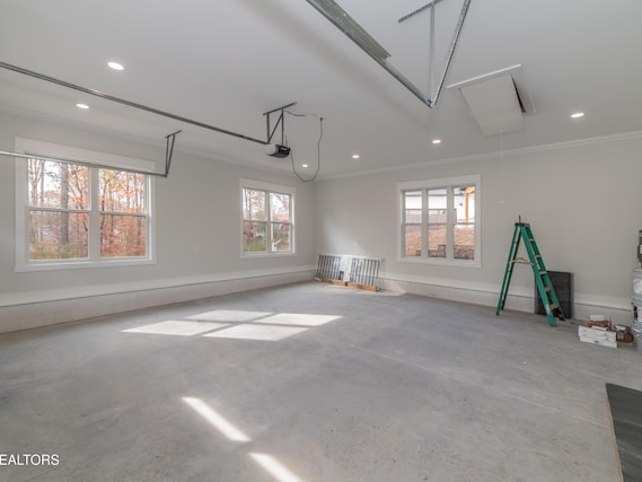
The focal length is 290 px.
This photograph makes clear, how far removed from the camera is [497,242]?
5.60m

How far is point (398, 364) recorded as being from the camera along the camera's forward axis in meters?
3.07

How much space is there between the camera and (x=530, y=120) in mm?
3952

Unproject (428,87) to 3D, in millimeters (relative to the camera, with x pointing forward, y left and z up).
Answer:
(3140, -1152, 1650)

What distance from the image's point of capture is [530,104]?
345 centimetres

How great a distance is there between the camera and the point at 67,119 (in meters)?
4.18

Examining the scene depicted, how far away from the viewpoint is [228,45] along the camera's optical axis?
244cm

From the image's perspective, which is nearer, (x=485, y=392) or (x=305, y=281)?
(x=485, y=392)

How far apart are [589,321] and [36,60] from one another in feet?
23.2

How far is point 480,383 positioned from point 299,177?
19.3ft

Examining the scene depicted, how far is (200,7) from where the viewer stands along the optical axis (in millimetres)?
2025

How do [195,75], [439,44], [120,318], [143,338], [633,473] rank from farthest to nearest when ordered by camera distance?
[120,318], [143,338], [195,75], [439,44], [633,473]

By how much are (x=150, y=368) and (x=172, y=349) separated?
0.48 meters

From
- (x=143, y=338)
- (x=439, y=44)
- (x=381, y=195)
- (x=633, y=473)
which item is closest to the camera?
(x=633, y=473)

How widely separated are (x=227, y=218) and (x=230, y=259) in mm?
912

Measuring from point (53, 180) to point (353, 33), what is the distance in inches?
196

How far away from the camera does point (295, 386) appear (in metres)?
2.61

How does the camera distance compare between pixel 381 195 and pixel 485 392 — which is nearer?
pixel 485 392

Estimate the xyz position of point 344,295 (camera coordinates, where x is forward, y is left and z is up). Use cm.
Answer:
(645, -52, -120)

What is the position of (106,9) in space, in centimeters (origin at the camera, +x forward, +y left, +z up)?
(205, 152, 164)

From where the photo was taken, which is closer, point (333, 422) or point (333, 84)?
point (333, 422)

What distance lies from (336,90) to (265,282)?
510cm

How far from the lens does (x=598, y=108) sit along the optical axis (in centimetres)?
359
